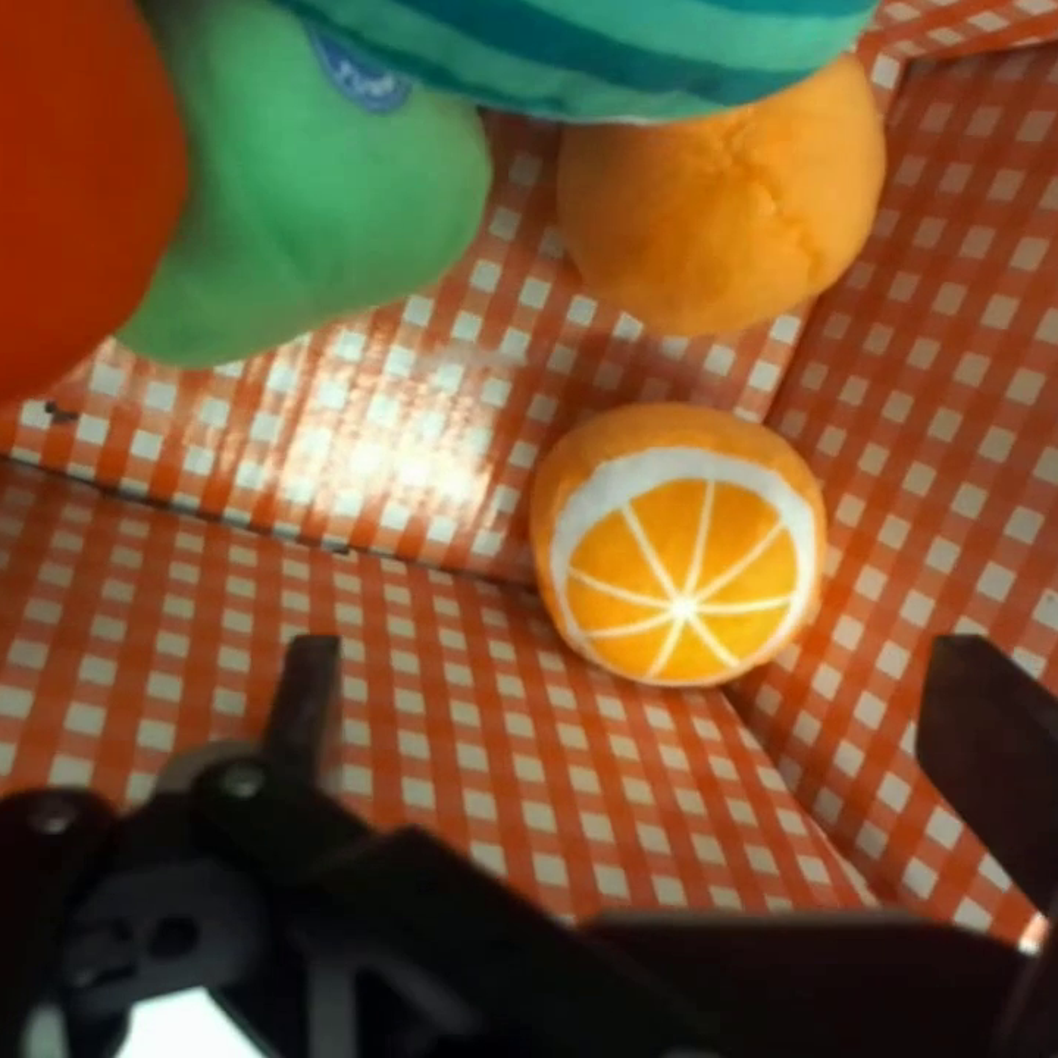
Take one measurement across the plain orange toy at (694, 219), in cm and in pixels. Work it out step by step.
Physical span ≈ 5.5 cm
Opposite edges: (567, 253), (885, 168)
Apparent span = √((885 - 567)² + (253 - 168)²) = 329 px
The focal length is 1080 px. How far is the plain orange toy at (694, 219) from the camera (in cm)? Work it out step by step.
Distance = focal length × physical span / apparent span = 1080 × 5.5 / 329 = 18.1 cm
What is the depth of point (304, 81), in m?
0.137
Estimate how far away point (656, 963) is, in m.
0.088
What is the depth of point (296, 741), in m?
0.125
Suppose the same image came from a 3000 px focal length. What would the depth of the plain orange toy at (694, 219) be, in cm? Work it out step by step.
Distance = focal length × physical span / apparent span = 3000 × 5.5 / 329 = 50.2 cm
